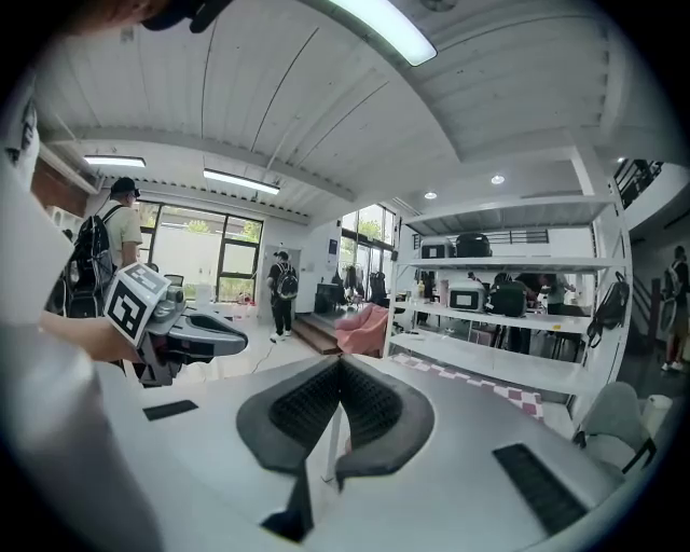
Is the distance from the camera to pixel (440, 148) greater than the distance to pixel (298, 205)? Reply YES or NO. NO
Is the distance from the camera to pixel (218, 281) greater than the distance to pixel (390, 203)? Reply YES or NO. NO
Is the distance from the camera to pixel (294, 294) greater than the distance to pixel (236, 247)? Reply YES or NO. NO
